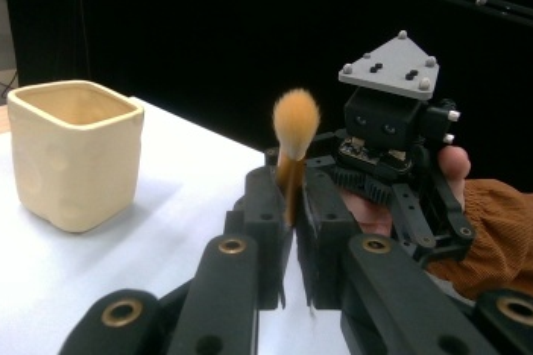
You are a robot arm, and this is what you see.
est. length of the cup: 13.9 cm
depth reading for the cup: 24.6 cm
